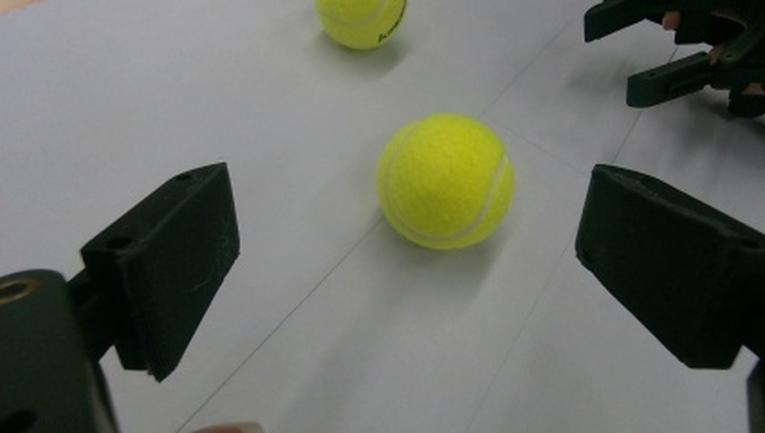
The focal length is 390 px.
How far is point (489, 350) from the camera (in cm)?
18.3
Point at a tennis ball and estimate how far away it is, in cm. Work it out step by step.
Pixel: (444, 166)
Opposite edges: (377, 181), (513, 181)
Apparent size = 513 - 377 = 136 px
Physical size ≈ 6.2 cm
Depth = focal length × physical size / apparent size = 390 × 6.2 / 136 = 17.8 cm
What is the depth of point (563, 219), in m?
0.235
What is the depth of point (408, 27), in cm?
32.6
